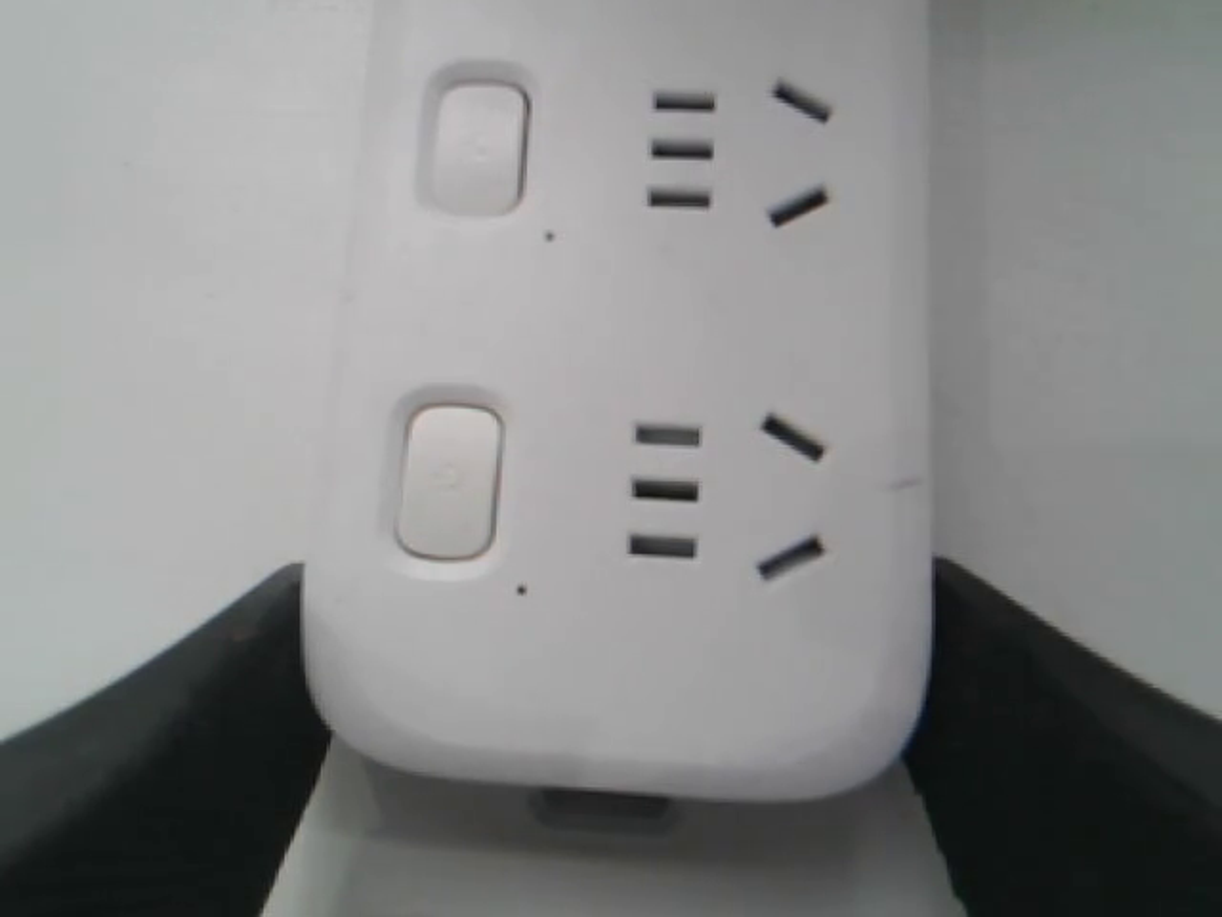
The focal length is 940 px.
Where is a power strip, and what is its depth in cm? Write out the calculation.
Position in the image: (611, 633)
Endpoints: (337, 401), (928, 401)
Size in the image = 928 - 337 = 591 px
Actual size: about 6.5 cm
Depth = focal length * actual size / size in the image = 940 * 6.5 / 591 = 10.3 cm
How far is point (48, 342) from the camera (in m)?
0.14
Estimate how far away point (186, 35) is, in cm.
15.4
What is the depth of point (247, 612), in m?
0.10
